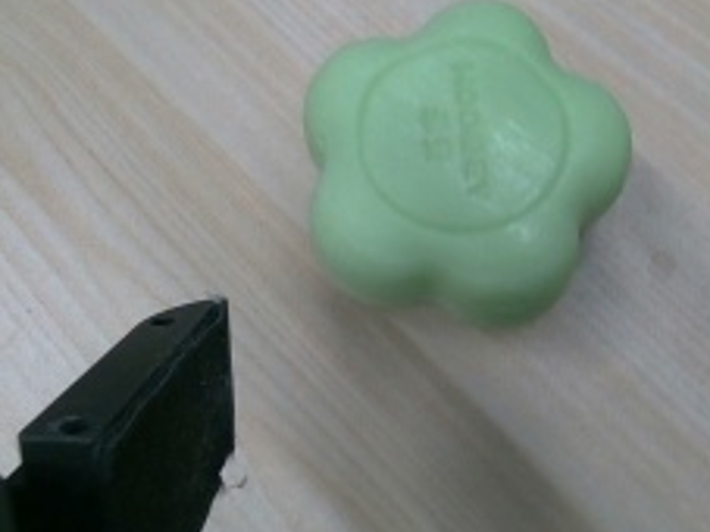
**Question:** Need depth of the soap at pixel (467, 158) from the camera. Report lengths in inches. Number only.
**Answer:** 4.9

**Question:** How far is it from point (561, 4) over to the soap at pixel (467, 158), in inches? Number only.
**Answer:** 2.8

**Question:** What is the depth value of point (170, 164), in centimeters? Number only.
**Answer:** 16.6

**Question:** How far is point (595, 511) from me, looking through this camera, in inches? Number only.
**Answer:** 5.5

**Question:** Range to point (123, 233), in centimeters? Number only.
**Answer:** 16.3

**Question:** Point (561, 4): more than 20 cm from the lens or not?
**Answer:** No

